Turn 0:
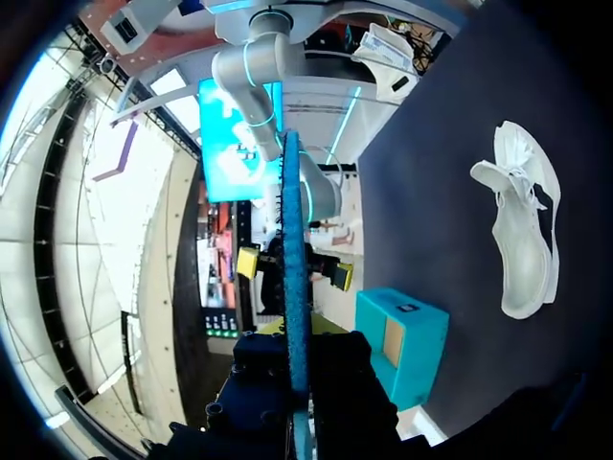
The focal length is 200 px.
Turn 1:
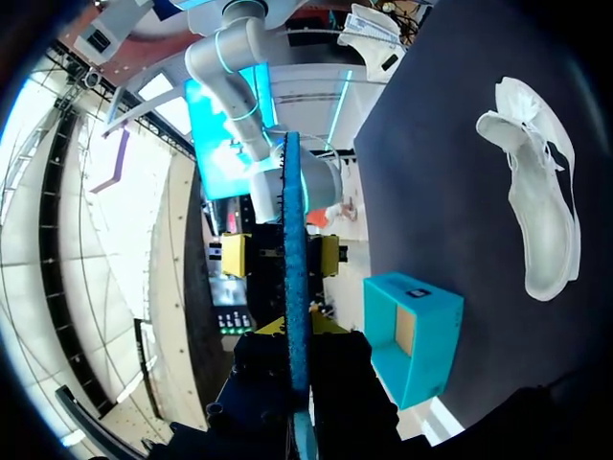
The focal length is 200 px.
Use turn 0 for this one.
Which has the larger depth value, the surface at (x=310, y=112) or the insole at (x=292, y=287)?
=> the surface at (x=310, y=112)
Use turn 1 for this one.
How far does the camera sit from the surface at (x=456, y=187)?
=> around 0.34 meters
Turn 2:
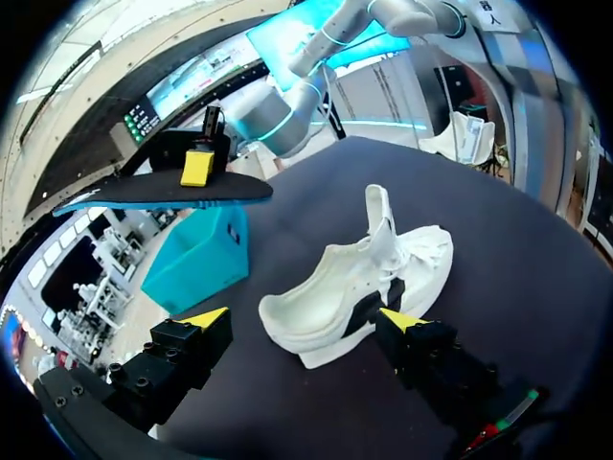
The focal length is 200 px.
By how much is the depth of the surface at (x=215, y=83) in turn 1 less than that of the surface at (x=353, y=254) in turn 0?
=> 3.71 meters
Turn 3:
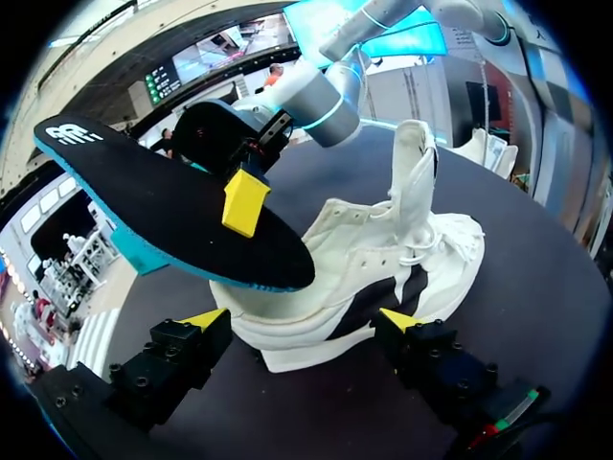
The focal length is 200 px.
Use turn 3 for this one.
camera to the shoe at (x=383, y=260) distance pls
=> around 0.13 meters
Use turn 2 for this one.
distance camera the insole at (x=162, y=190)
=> around 0.13 meters
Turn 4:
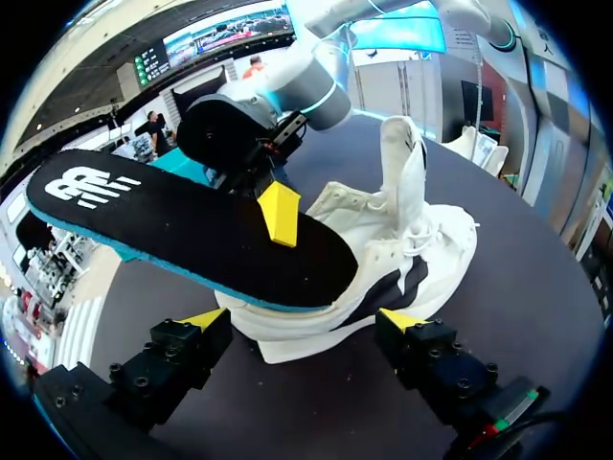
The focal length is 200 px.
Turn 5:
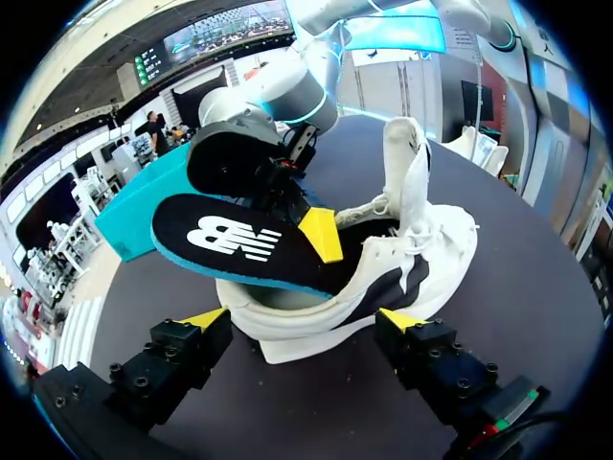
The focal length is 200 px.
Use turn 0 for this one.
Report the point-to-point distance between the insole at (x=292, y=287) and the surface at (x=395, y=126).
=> around 0.74 meters
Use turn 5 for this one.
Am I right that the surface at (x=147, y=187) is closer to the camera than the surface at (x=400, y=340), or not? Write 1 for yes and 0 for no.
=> 0
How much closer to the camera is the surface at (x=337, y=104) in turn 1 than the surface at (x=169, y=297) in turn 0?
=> 0.84 meters
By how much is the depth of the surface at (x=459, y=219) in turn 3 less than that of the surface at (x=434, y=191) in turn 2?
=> 0.22 meters
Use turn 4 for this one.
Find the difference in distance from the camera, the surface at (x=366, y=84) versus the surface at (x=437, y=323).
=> around 3.52 meters
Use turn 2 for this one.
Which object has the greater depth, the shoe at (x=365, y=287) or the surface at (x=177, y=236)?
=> the surface at (x=177, y=236)
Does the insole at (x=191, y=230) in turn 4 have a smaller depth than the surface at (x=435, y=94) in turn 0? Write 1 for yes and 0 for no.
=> 1
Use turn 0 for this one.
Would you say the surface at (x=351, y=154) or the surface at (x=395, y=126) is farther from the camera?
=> the surface at (x=351, y=154)
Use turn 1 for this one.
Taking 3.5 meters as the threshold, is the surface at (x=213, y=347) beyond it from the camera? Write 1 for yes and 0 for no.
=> 1
